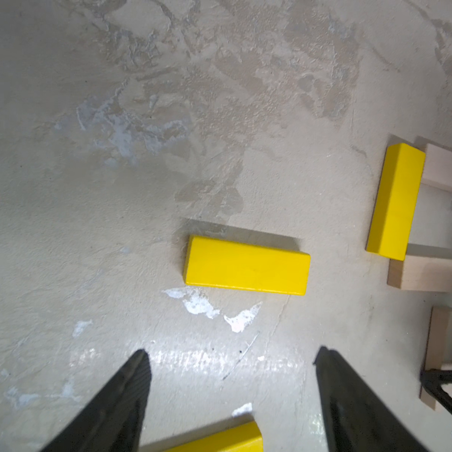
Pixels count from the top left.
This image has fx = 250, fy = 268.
Are the gripper fingertips closer than 4 cm to the yellow block at 224,264?

No.

